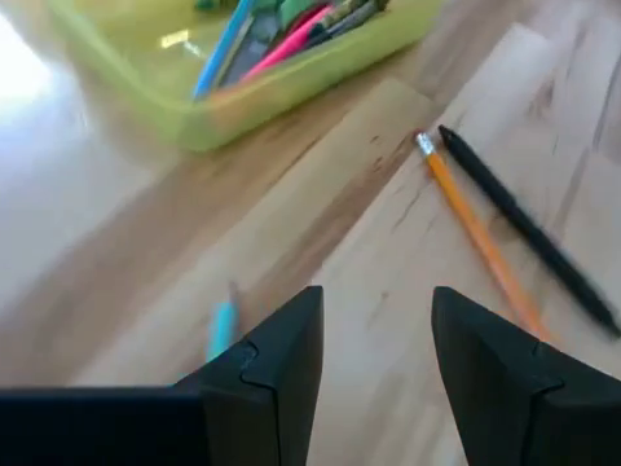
The estimated depth of the surface at (300, 228) from the camera is 20 cm.
Of the surface at (183, 289) and the black pen seen at (531, 233), the one in front from the camera's view is the surface at (183, 289).
The estimated depth of the orange pencil seen at (485, 240) from the camera is 21 cm.
The actual distance between the black pen seen at (531, 233) and the surface at (298, 202) is close to 12 cm.
The surface at (214, 344) has a depth from the camera of 17 cm.
